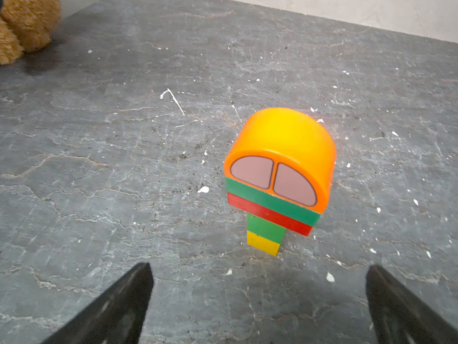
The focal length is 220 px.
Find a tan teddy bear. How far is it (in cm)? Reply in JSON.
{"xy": [3, 34], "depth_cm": 32.0}
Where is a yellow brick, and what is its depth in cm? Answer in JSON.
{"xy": [269, 247], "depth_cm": 21.0}
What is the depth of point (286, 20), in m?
0.532
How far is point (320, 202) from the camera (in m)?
0.120
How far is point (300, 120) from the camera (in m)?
0.121
